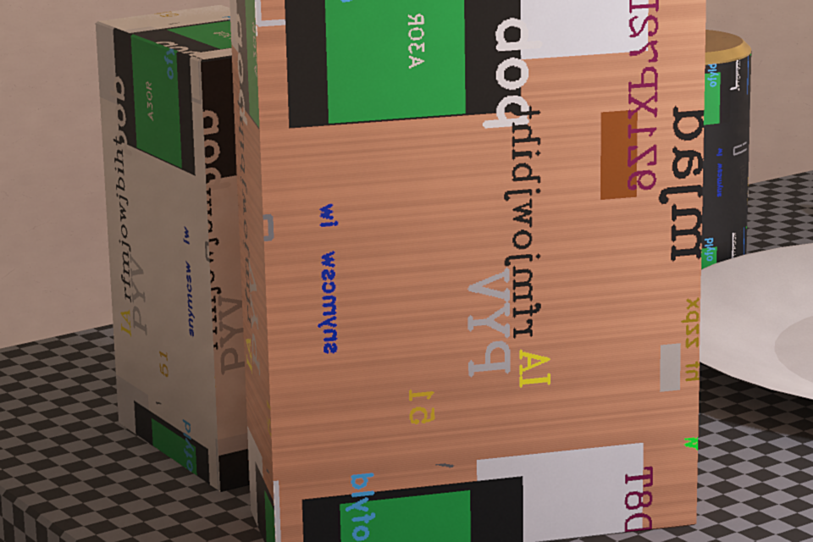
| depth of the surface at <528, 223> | 85.7 cm. |
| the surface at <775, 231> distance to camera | 127.9 cm. |
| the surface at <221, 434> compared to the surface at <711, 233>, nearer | The surface at <221, 434>. |
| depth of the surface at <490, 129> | 84.4 cm. |
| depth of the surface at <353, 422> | 86.4 cm. |
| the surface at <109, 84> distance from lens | 96.9 cm. |
